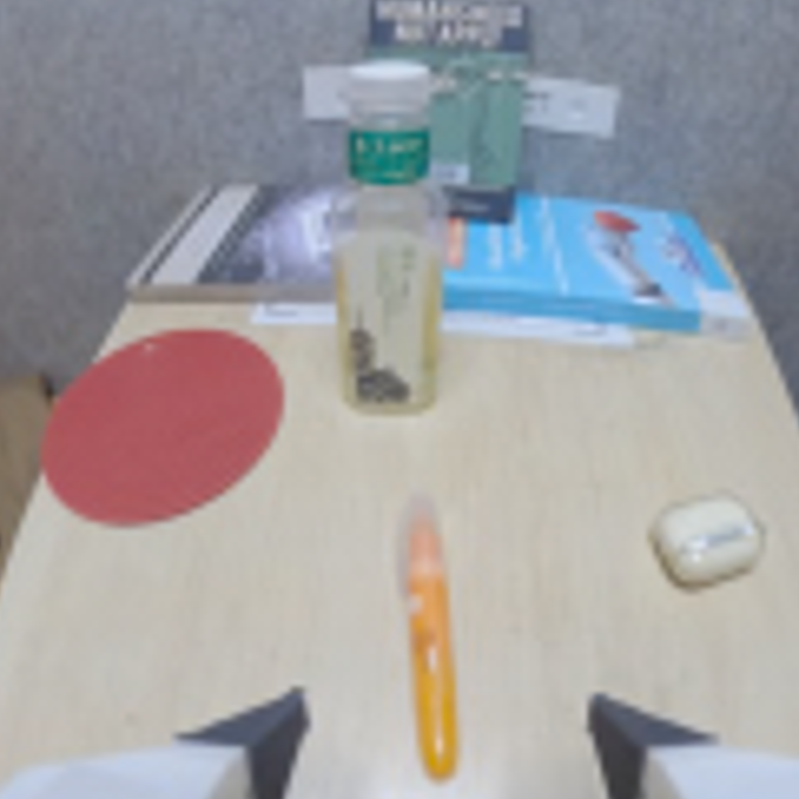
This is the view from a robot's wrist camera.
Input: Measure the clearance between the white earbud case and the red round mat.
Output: 8.9 inches.
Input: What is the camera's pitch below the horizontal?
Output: 44 degrees.
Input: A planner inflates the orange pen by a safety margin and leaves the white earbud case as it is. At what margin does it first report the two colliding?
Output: 4.4 inches.
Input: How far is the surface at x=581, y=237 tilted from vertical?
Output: 89 degrees.
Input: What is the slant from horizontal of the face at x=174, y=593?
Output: 0 degrees.
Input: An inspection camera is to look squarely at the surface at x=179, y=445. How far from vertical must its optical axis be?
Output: 1 degree.
